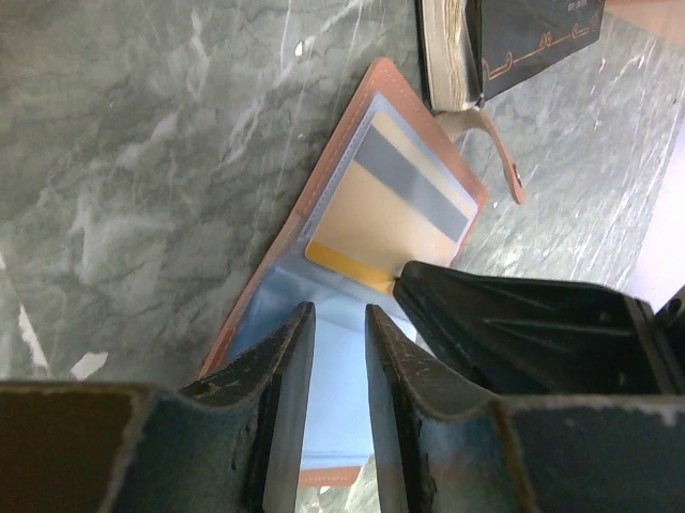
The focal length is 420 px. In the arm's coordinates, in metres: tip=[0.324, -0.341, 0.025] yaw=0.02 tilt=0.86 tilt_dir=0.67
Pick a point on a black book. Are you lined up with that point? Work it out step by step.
Black book: pixel (484, 47)
Going straight down, the gripper lands at: (327, 302)
Offset right in the picture ≈ 0.059 m
Offset up in the picture ≈ 0.088 m
Picture right, in the arm's axes = (cos(yaw), sin(yaw)) = (cos(0.02), sin(0.02)) = (1.000, 0.020)
Picture up, in the arm's axes = (-sin(yaw), cos(yaw)) = (-0.020, 1.000)
Move = offset right * picture right + offset up * picture up = 0.059 * (1.000, 0.020) + 0.088 * (-0.020, 1.000) = (0.057, 0.089) m
Target = tip + move = (0.324, -0.341) + (0.057, 0.089) = (0.381, -0.252) m
Distance to move = sqrt(0.057^2 + 0.089^2) = 0.106 m
Lined up (within 0.02 m)? 0.106 >= 0.02, so no
